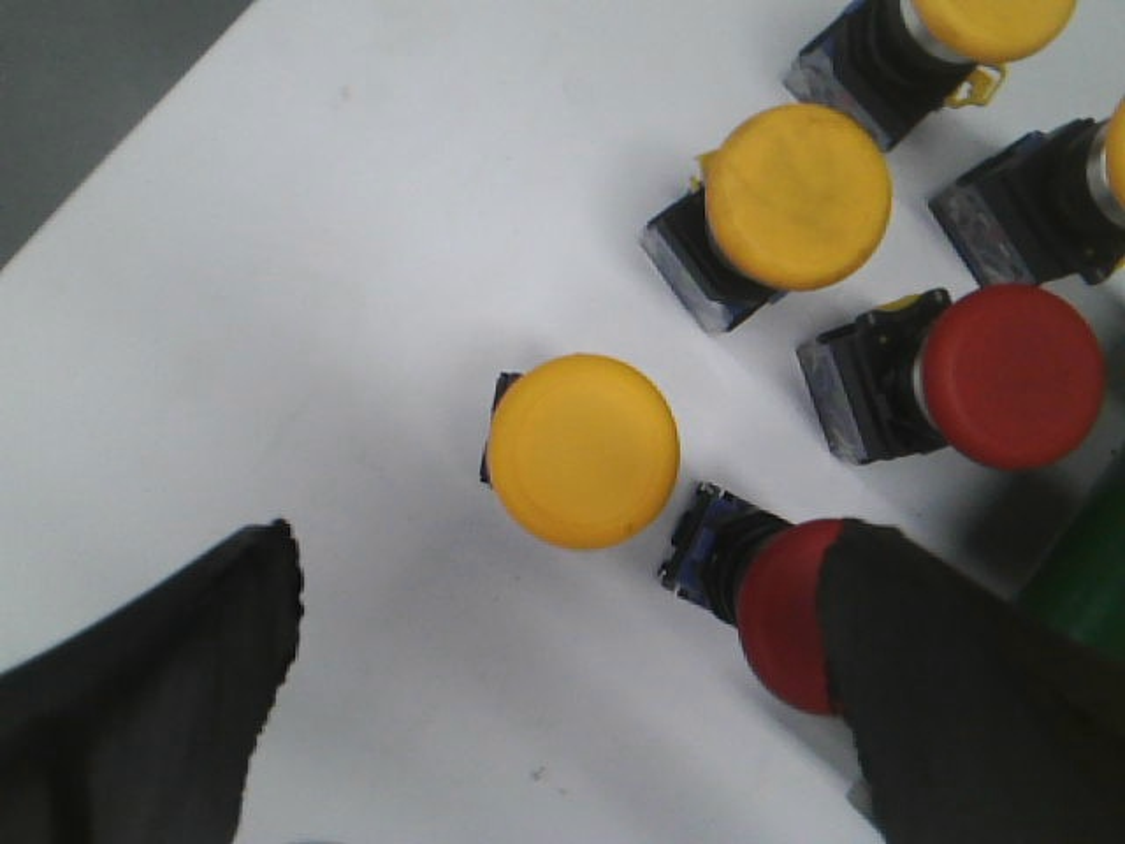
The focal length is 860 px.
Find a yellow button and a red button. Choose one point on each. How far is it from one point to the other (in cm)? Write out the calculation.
Yellow button: pixel (584, 440), depth ≈ 16.9 cm
Red button: pixel (1013, 368), depth ≈ 17.6 cm
Gap in the image plane ≈ 8.8 cm
Depth gap = 17.6 − 16.9 = 0.7 cm
Straight-line distance = √(gap in the image plane² + depth gap²) = √(8.8² + 0.7²) = 8.8 cm
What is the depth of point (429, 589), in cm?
23.8
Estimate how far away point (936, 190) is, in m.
0.255
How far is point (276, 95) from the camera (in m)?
0.240
